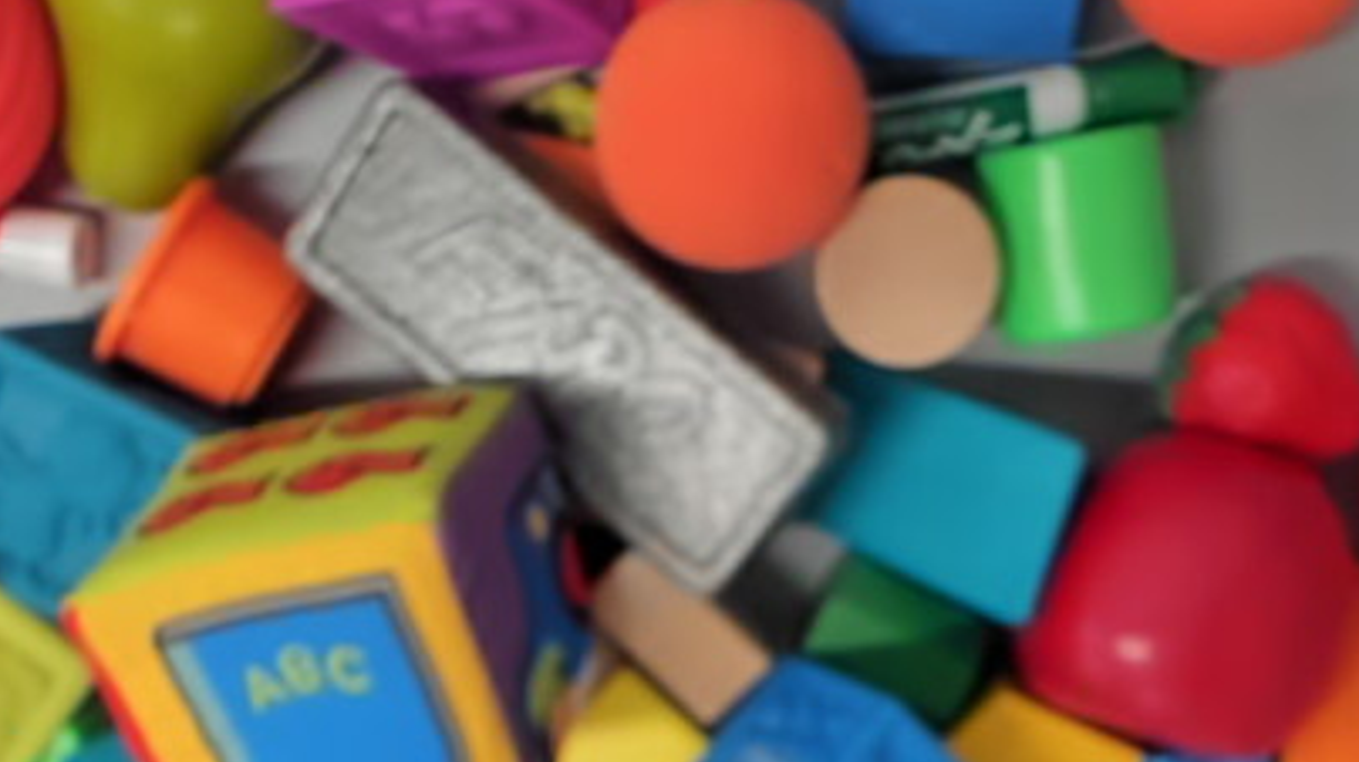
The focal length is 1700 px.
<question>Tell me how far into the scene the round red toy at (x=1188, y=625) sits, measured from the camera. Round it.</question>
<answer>Close to 38 centimeters.</answer>
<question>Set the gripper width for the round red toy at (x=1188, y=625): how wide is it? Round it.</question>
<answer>Just about 7 centimeters.</answer>
